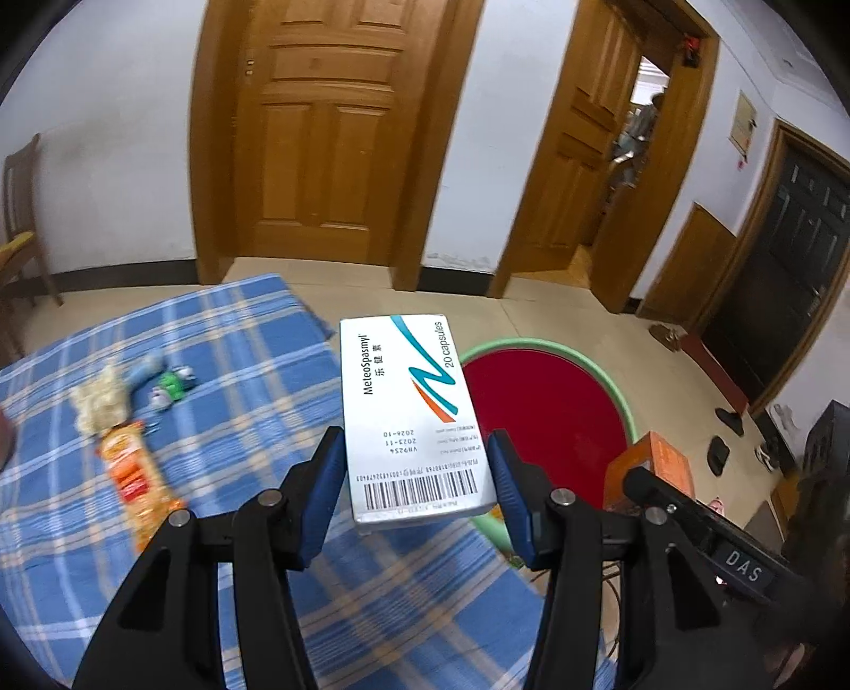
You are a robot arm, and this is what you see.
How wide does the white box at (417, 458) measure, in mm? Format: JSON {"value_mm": 47}
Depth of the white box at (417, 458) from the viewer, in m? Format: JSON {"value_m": 0.105}
